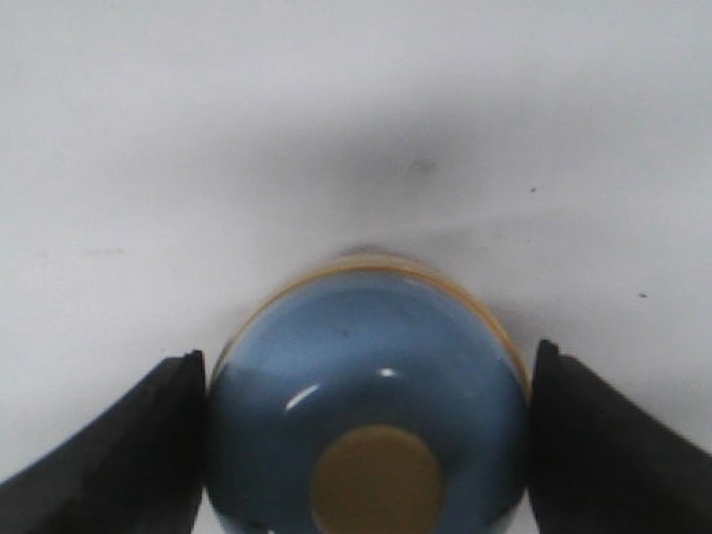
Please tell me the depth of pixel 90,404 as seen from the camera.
The depth is 171 mm.
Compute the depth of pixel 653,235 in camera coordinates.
Pixel 653,235 sits about 173 mm away.
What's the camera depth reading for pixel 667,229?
I'd say 173 mm.
